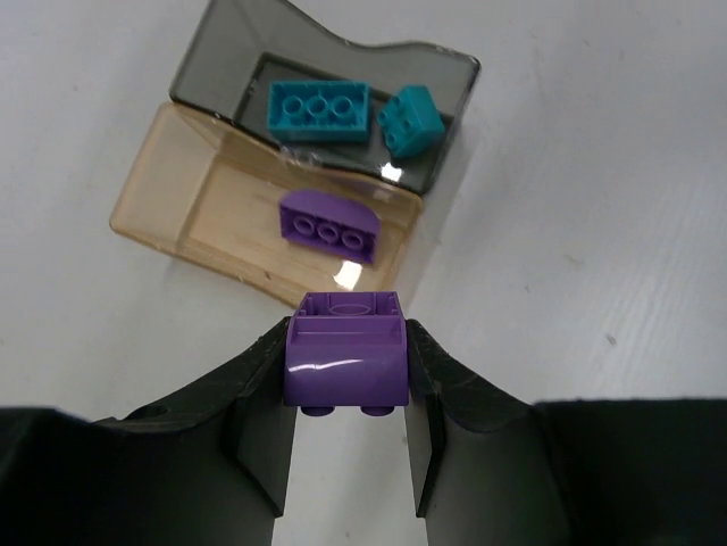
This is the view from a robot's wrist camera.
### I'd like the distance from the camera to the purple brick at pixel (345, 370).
4.4 inches.

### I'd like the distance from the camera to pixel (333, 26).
12.3 inches.

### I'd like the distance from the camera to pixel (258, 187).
12.1 inches.

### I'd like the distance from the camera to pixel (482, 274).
11.3 inches.

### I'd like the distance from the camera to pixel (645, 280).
10.9 inches.

